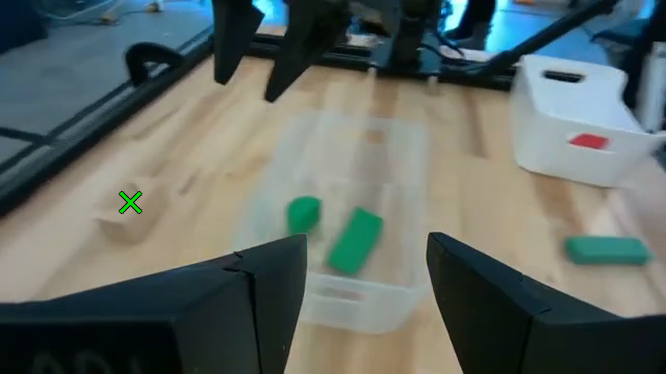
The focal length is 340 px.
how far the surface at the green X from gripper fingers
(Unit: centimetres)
29.2 cm
